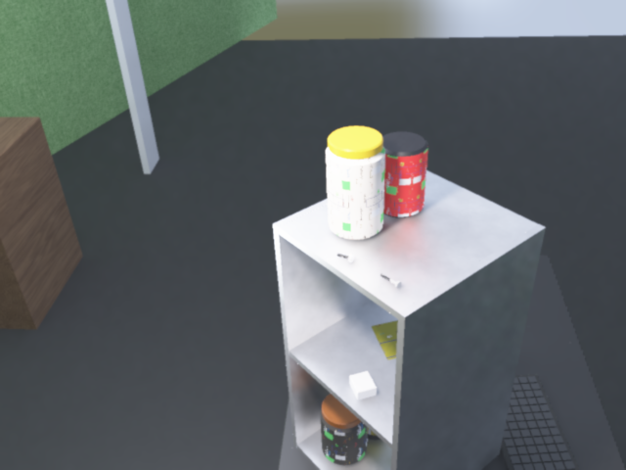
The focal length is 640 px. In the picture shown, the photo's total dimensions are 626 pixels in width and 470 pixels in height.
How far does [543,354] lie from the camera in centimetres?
142.3

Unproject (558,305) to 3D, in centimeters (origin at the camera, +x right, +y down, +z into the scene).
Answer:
(60.0, 17.1, 155.6)

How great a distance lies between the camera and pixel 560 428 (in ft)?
4.08

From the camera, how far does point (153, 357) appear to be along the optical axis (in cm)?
255.2

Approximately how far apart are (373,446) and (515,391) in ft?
1.08

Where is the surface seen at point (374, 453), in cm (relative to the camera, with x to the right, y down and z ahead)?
(11.7, 41.9, 121.7)

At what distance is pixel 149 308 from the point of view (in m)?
2.80

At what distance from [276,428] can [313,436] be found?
1.04 metres

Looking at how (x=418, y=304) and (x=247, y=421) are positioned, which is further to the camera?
(x=247, y=421)

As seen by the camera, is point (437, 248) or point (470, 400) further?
point (470, 400)

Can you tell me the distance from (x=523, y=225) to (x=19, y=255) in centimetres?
222.4

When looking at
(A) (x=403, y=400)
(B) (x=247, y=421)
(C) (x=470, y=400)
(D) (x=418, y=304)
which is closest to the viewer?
(D) (x=418, y=304)

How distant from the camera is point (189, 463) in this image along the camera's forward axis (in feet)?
7.02

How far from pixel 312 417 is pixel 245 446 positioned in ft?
3.44

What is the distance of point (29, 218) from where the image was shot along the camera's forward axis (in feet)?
8.68

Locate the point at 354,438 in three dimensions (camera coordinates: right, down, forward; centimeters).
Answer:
(7.5, 36.8, 115.2)

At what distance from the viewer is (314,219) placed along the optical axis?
959mm

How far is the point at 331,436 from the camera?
115.5 centimetres

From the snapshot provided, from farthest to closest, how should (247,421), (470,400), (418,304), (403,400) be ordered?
1. (247,421)
2. (470,400)
3. (403,400)
4. (418,304)

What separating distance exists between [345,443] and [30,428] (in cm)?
159.6

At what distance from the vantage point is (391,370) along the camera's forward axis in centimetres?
104.7

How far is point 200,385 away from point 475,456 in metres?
1.48
